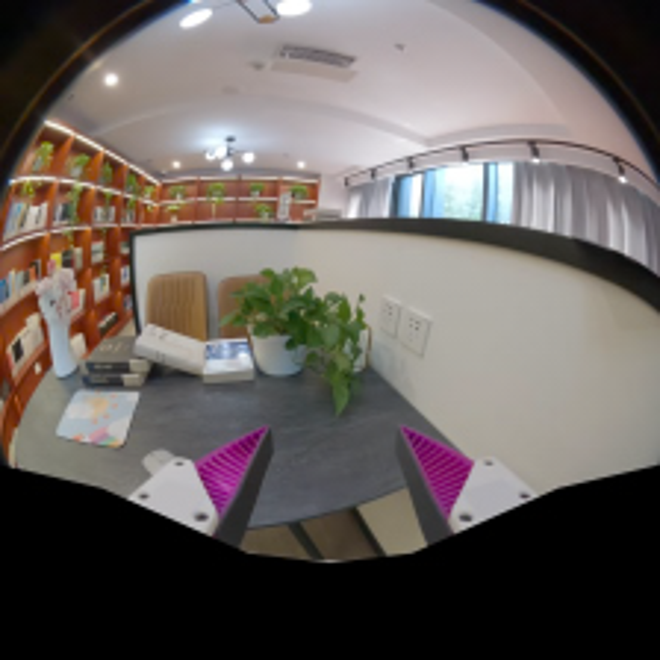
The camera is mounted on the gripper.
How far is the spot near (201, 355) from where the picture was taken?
I'd say 26.3 in.
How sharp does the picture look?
Rather soft and low-resolution
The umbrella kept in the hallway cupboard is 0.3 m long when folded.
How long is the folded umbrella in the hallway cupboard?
0.3 m
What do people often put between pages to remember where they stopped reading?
A bookmark
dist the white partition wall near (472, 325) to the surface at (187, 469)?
It's about 18.5 in.
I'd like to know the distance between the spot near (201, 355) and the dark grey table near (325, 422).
My estimate is 15.9 in.
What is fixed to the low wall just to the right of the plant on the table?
A pair of white power sockets is fixed there.
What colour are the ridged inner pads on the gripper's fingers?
The ridged pads are bright magenta.
